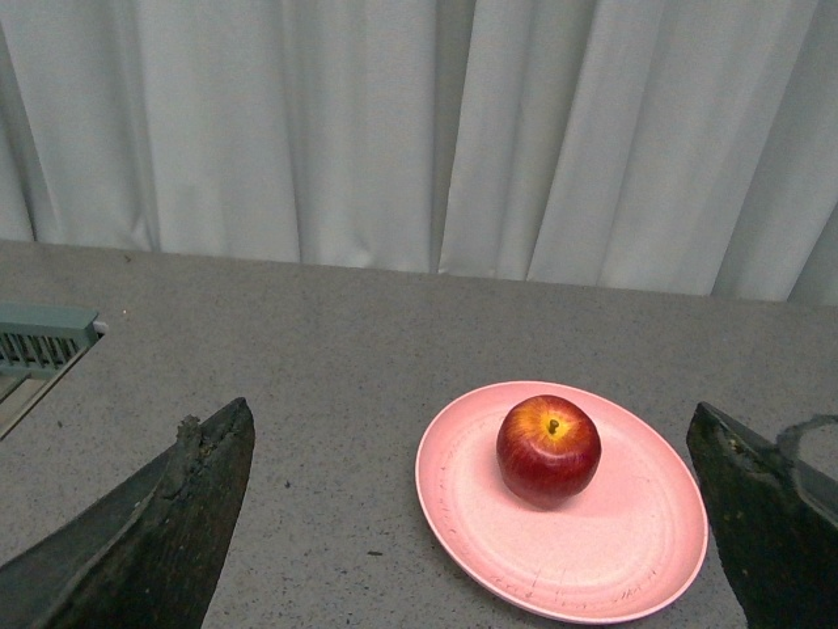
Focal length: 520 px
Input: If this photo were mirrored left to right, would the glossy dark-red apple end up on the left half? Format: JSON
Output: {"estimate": "yes"}
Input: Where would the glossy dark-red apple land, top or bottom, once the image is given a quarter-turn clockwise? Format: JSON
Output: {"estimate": "bottom"}
